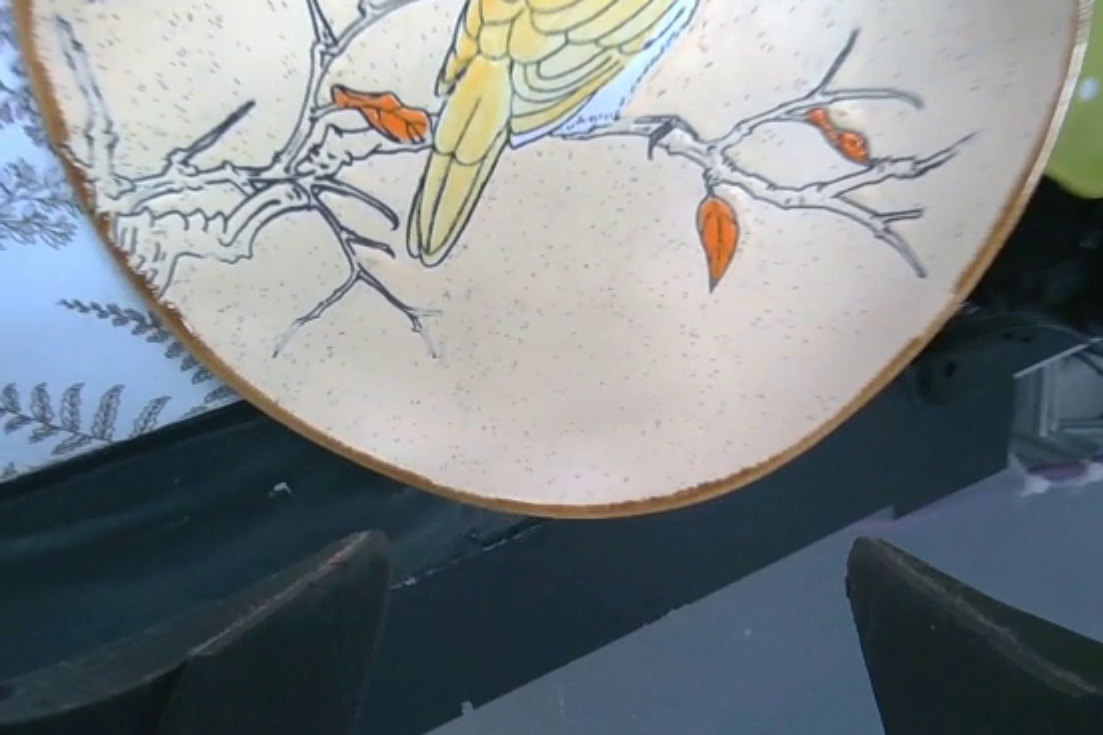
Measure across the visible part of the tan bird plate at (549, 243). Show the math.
True size ≈ 19.4 cm
Edge pixels: (113, 245), (997, 245)
Apparent size = 997 - 113 = 884 px
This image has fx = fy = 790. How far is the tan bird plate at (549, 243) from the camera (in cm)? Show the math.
Distance from the camera = focal length · true size / apparent size = 790 · 19.4 / 884 = 17.3 cm
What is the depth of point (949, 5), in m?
0.166
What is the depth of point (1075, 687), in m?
0.078
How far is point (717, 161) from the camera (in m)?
0.183
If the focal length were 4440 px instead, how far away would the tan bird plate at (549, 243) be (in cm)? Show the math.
Distance from the camera = focal length · true size / apparent size = 4440 · 19.4 / 884 = 97.4 cm
